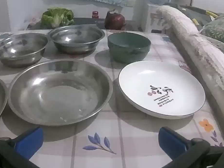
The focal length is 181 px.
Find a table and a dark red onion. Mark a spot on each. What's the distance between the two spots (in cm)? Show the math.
Table: pixel (98, 156), depth: about 25.1 cm
Dark red onion: pixel (115, 20), depth: about 77.3 cm
Difference in the image plane: about 40.0 cm
Depth difference = 77.3 - 25.1 = 52.2 cm
Total distance = sqrt(difference in the image plane^2 + depth difference^2) = sqrt(40.0^2 + 52.2^2) = 65.8 cm
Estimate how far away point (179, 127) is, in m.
0.297
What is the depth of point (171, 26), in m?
0.713
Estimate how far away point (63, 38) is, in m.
0.548
